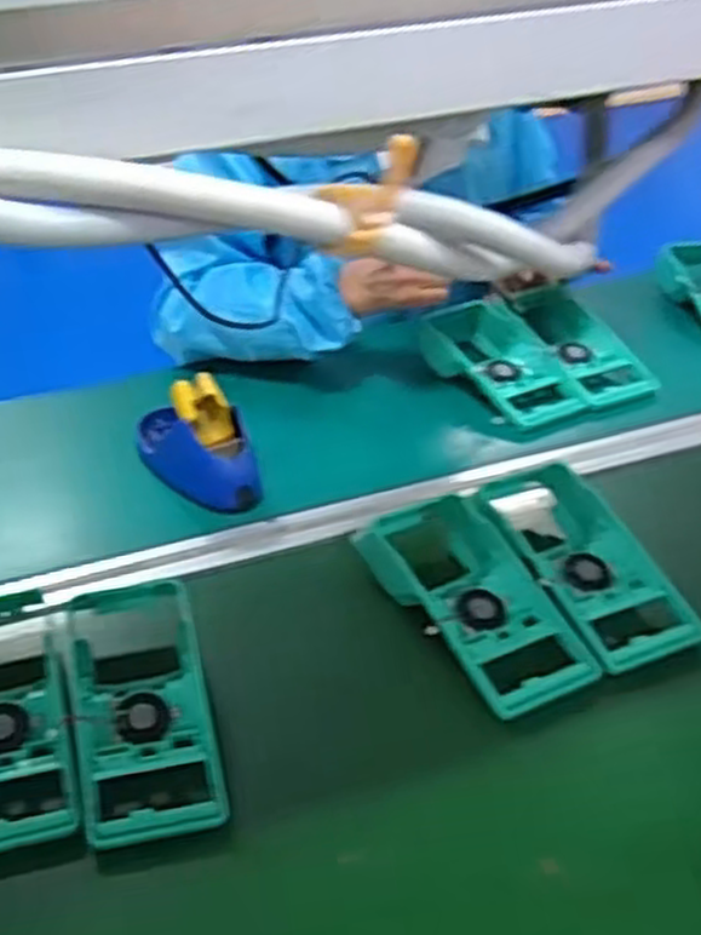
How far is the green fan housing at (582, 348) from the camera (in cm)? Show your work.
Opposite edges: (536, 287), (629, 403)
Real size ~ 14.9 cm
Size in pixels = sqrt((629 - 536)**2 + (403 - 287)**2) = 149 px
Focal length ~ 960 px
Distance from the camera = focal length * real size / size in pixels = 960 * 14.9 / 149 = 96.0 cm
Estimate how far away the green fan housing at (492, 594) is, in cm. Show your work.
Opposite edges: (400, 510), (556, 700)
Real size ~ 17.4 cm
Size in pixels = sqrt((556 - 400)**2 + (700 - 510)**2) = 246 px
Distance from the camera = focal length * real size / size in pixels = 960 * 17.4 / 246 = 67.9 cm
